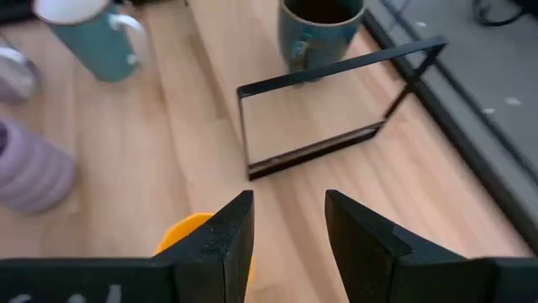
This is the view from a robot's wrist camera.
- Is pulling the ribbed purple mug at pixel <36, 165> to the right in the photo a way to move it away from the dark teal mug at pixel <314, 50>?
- No
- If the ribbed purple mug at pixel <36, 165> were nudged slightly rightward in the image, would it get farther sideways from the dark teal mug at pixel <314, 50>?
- No
